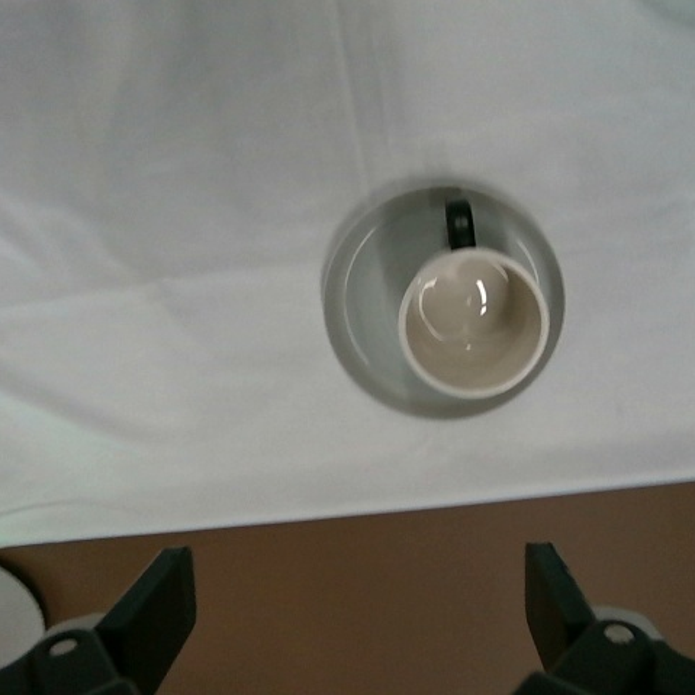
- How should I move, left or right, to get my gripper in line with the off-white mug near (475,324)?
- Right
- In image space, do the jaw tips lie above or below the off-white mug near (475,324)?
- Below
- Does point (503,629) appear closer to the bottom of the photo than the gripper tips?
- Yes
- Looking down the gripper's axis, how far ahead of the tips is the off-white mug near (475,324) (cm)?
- 27.6cm
